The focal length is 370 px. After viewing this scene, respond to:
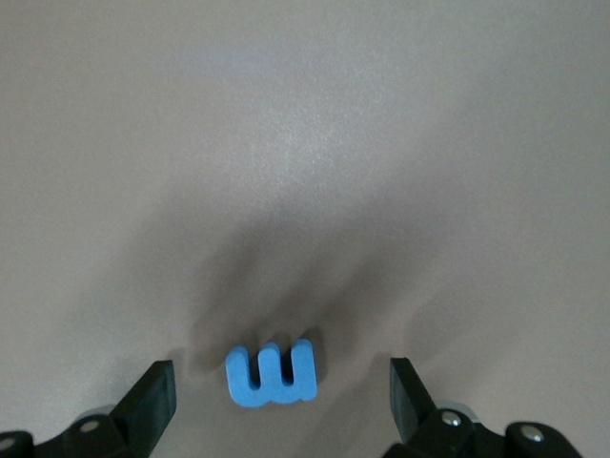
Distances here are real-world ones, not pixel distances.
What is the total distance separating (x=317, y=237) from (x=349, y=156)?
0.035 meters

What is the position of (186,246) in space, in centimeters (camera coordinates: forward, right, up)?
(15.2, -5.0, -0.7)

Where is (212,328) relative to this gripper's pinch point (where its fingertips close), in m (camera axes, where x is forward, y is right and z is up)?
(-0.010, -0.029, 0.019)

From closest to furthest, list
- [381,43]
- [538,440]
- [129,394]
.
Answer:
[538,440]
[129,394]
[381,43]

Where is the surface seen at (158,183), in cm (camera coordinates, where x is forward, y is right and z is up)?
(15.0, -6.1, 1.9)

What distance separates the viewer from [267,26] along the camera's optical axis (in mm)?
147

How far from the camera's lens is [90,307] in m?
0.152

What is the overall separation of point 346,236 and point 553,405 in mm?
118

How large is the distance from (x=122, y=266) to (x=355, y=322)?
0.100m

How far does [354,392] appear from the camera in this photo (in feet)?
0.516

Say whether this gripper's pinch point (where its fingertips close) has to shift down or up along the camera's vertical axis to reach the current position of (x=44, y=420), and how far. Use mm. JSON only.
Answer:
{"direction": "down", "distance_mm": 20}

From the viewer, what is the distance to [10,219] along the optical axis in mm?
149

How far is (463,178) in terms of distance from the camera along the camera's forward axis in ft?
0.501

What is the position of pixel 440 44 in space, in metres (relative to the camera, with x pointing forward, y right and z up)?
(0.149, 0.054, 0.076)

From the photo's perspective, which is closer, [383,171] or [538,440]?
[538,440]

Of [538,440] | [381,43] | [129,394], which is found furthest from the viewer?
[381,43]

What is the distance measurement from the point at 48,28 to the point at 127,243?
0.090 metres

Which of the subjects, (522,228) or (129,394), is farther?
(522,228)

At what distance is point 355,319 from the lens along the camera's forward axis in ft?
0.511

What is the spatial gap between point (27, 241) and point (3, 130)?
0.150 ft

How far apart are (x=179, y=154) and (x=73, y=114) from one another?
45 millimetres

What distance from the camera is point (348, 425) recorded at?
0.158 meters

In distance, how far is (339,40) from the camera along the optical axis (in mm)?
148

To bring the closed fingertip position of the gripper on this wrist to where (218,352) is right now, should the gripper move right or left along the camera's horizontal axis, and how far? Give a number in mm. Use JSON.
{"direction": "left", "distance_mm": 27}

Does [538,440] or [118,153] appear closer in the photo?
[538,440]

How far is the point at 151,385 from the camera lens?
0.417ft

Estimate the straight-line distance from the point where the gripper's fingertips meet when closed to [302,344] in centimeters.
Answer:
2.2
